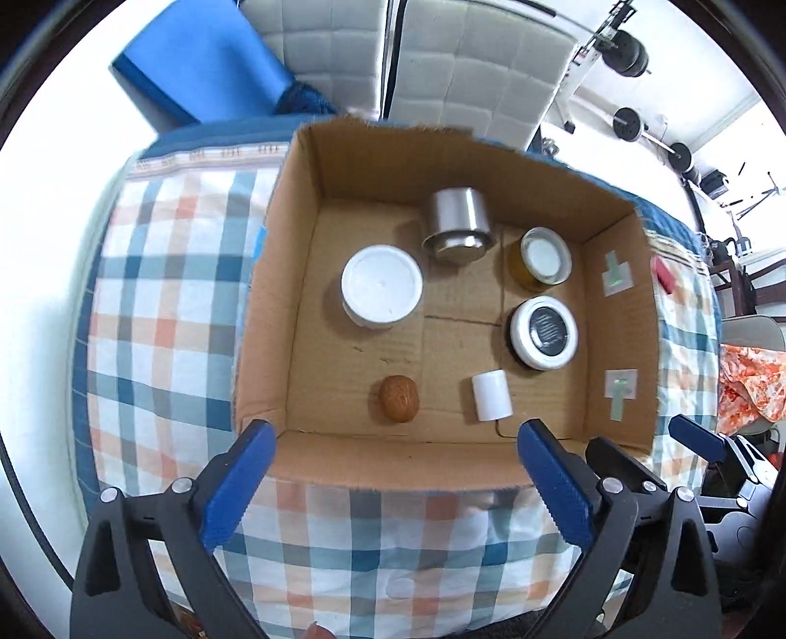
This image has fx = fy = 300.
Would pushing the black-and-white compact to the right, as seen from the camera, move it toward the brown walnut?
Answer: no
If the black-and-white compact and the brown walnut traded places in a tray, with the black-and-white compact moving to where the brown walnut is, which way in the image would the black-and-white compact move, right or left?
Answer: left
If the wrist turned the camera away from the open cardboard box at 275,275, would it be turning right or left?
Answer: right
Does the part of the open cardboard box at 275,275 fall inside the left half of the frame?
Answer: yes
